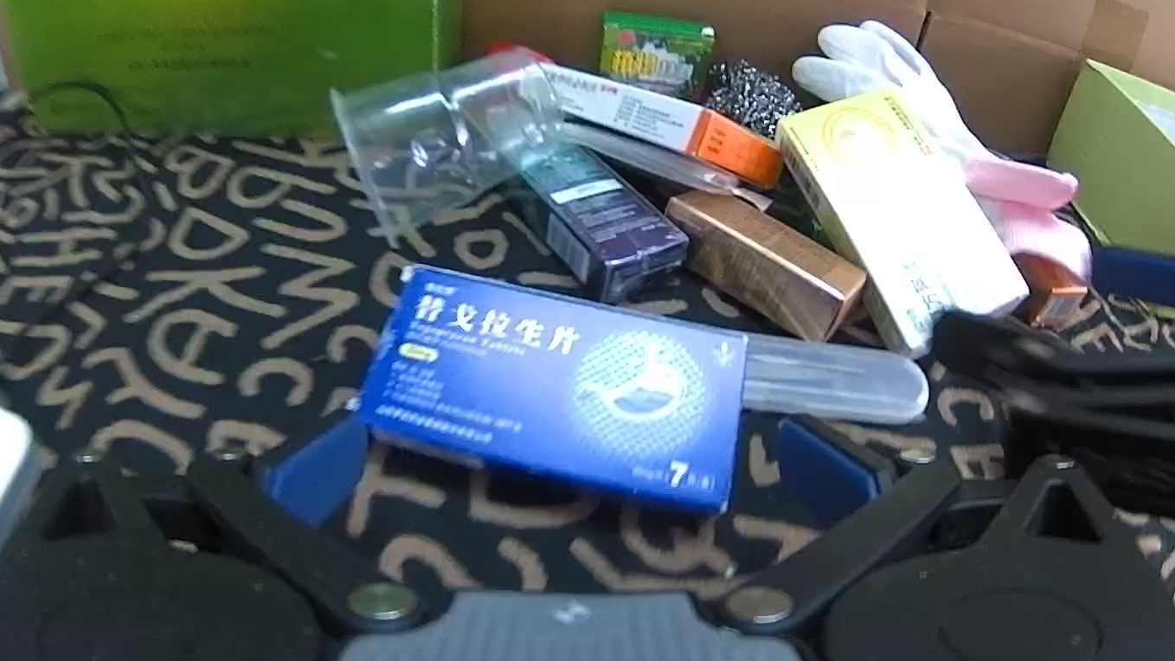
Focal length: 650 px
[INFO] true length of the blue medicine box seen at <497, 372>: 4.3 inches
[INFO] estimated 3D distance, the blue medicine box seen at <497, 372> to the patterned cloth seen at <238, 329>: 4.1 inches
[INFO] more remote of the blue medicine box seen at <497, 372> and the patterned cloth: the patterned cloth
